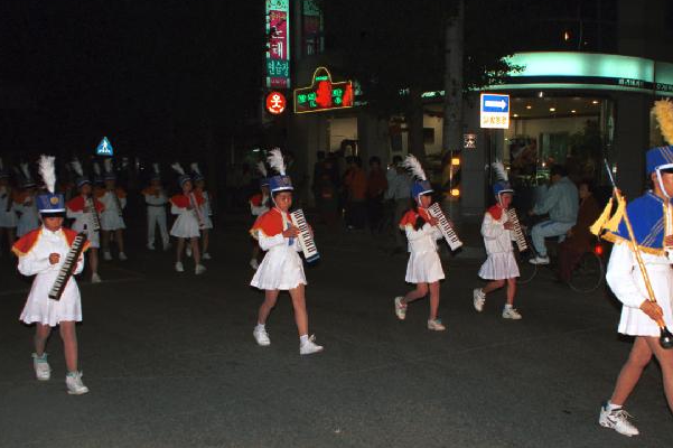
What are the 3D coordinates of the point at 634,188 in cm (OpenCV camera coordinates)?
(944, -112, 2433)

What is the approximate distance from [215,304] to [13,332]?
2.63 metres

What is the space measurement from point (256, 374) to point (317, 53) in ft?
79.0

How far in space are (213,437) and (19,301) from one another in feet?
23.5

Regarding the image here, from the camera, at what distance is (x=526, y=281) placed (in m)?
12.6

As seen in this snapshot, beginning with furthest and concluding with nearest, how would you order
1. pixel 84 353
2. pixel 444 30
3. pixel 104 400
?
1. pixel 444 30
2. pixel 84 353
3. pixel 104 400

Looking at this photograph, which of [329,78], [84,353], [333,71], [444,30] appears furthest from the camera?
[329,78]

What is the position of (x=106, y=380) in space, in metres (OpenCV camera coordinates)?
(-2.05, 1.40, 7.09)

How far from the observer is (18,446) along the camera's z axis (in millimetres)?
5433

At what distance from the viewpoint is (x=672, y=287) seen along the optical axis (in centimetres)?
493

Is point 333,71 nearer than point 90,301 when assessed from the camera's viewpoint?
No

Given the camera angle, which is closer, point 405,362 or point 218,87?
point 405,362

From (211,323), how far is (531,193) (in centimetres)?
1358

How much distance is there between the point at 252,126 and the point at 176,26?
6991 millimetres

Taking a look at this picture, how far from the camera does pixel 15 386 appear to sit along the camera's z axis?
22.9 ft

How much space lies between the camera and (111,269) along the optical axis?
584 inches

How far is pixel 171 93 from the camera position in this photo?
29.0 m

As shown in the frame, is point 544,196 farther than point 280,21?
No

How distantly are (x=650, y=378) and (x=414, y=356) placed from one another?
2.22m

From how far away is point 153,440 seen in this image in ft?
17.9

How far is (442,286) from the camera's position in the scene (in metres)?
12.3

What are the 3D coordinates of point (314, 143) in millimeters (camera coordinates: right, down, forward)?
(-888, -3215, 31663)

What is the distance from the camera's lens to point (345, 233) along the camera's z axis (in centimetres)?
2029
